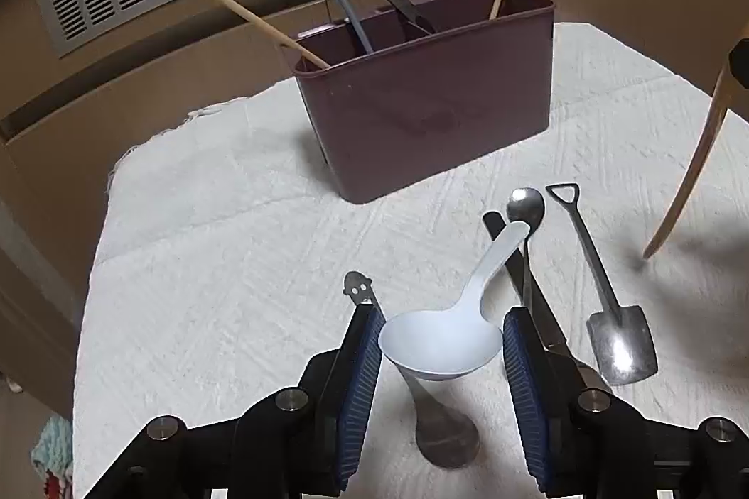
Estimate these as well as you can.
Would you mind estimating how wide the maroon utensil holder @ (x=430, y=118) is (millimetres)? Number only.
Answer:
115
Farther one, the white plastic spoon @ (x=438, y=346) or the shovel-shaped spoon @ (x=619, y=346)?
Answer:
shovel-shaped spoon
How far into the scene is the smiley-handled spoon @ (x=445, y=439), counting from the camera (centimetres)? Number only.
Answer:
18.3
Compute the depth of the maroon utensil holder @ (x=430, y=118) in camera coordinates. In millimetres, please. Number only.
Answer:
289
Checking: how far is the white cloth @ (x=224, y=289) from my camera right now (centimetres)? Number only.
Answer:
26.2
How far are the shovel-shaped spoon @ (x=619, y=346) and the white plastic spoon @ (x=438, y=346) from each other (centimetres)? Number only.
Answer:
12.1
